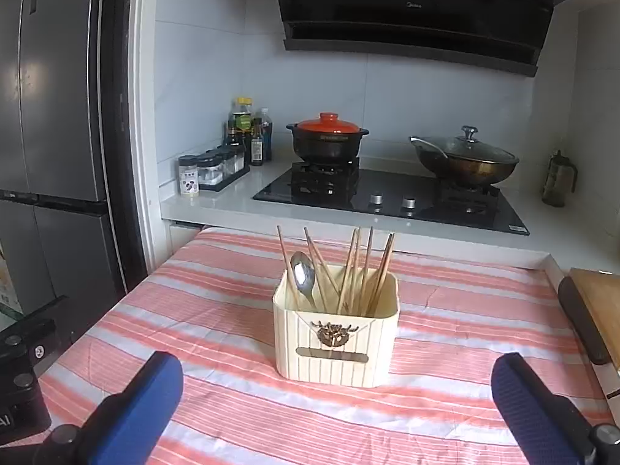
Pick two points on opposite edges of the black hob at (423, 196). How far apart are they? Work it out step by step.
True size ≈ 73.6 cm
Edges: (278, 177), (512, 208)
Size in pixels = √((512 - 278)² + (208 - 177)²) = 236 px
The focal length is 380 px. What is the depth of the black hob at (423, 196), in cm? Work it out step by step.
Distance = focal length · true size / size in pixels = 380 · 73.6 / 236 = 118.5 cm
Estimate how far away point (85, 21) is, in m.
0.719
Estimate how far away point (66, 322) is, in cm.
12.9
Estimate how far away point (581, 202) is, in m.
1.034
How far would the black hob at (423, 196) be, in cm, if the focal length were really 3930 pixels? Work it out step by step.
Distance = focal length · true size / size in pixels = 3930 · 73.6 / 236 = 1225.6 cm
